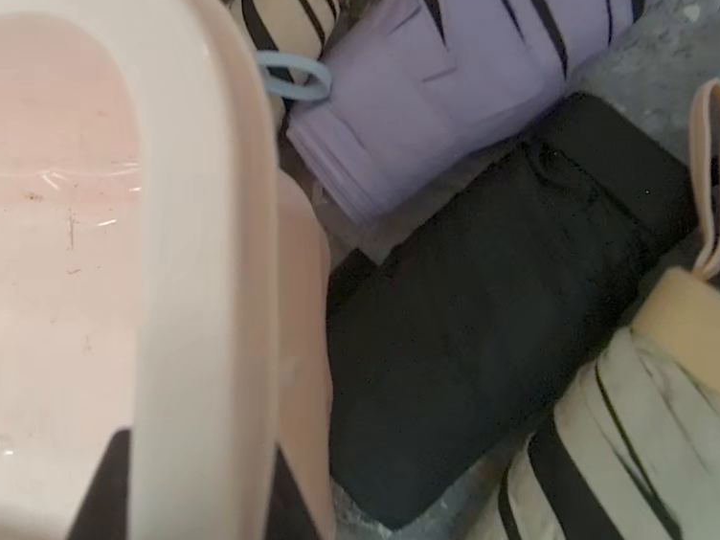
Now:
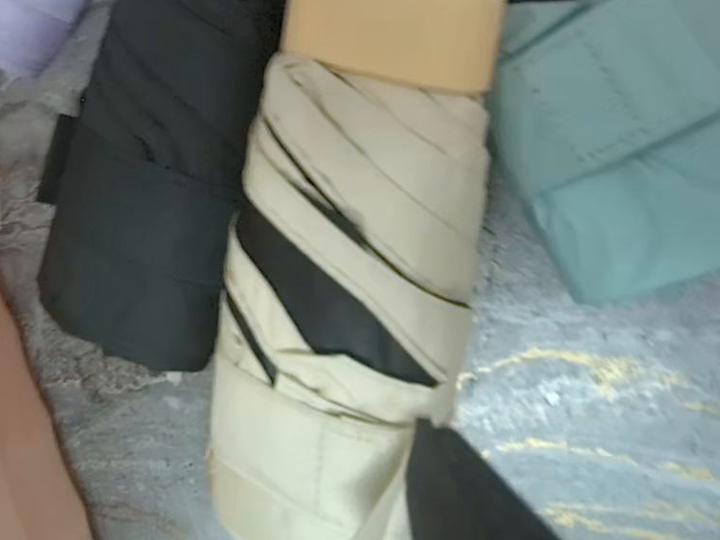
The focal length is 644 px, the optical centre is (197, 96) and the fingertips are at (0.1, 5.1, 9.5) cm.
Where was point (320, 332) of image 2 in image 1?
out of view
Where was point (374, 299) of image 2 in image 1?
out of view
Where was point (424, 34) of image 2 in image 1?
out of view
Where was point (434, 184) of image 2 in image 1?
out of view
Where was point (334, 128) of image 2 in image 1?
[680, 431]
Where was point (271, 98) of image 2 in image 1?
[612, 369]
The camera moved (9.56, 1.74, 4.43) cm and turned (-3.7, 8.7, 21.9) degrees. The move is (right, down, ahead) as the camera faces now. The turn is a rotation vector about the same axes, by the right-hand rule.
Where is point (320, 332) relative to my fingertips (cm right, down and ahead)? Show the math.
In image 1: out of view, so can't triangulate
Depth ~ 16.3 cm
Right of the camera ~ 3.1 cm
Down from the camera ~ 5.6 cm
From the fingertips = (right, down, depth) - fingertips = (3.1, 5.6, 16.3) - (0.1, 5.1, 9.5) = (3.0, 0.5, 6.8) cm
Between the fingers? no
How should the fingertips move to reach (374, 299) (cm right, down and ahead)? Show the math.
In image 1: out of view, so can't triangulate
Depth ~ 15.6 cm
Right of the camera ~ 4.3 cm
Down from the camera ~ 4.6 cm
From the fingertips = (right, down, depth) - fingertips = (4.3, 4.6, 15.6) - (0.1, 5.1, 9.5) = (4.2, -0.5, 6.1) cm
Between the fingers? no
